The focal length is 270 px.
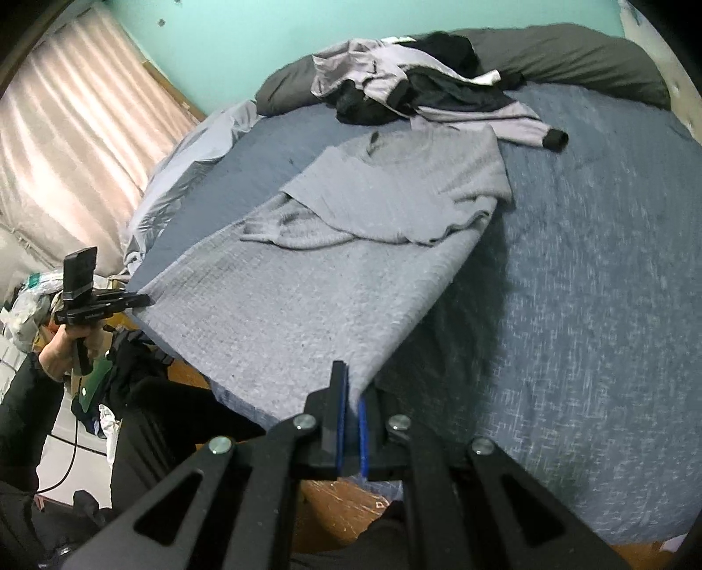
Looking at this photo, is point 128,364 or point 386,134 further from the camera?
point 128,364

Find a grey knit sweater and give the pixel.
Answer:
[307,281]

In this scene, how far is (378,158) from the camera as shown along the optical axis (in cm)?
49.7

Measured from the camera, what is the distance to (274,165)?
74.4 cm

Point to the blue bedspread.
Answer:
[592, 307]

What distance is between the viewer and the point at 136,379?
2.948ft

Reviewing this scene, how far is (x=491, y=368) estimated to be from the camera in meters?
0.249

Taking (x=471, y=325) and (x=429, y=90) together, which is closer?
(x=471, y=325)

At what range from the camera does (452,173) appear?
1.280 feet

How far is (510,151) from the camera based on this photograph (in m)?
0.395

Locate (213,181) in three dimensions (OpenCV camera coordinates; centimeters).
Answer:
(-56.0, -48.8, 92.3)

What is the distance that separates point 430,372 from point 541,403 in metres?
0.127

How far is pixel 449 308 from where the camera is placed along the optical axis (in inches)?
11.92

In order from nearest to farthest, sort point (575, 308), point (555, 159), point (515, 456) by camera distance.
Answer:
point (515, 456), point (575, 308), point (555, 159)

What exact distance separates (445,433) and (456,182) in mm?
360

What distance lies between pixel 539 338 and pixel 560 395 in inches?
2.74

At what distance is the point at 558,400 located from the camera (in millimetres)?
193

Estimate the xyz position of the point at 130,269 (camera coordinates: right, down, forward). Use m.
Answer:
(-0.921, -0.132, 0.848)

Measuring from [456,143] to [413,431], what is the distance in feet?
1.735
